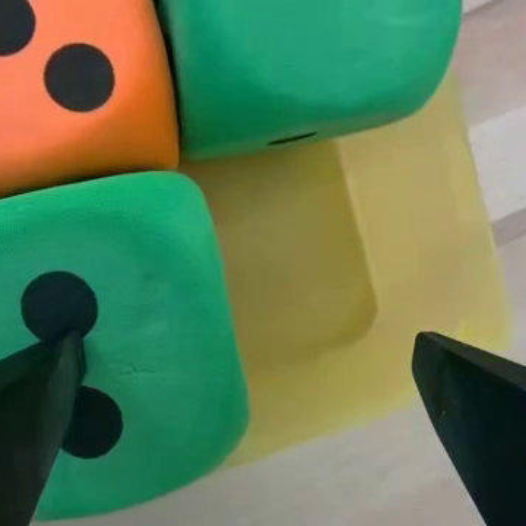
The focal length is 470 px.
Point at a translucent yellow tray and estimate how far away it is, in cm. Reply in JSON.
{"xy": [352, 224], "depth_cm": 19.9}
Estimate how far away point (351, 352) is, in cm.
19.6
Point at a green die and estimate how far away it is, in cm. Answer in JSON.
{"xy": [300, 70], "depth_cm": 11.2}
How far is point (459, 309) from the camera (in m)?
0.20
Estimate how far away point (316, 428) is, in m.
0.19
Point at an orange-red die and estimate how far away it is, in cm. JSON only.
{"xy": [8, 92], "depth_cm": 10.5}
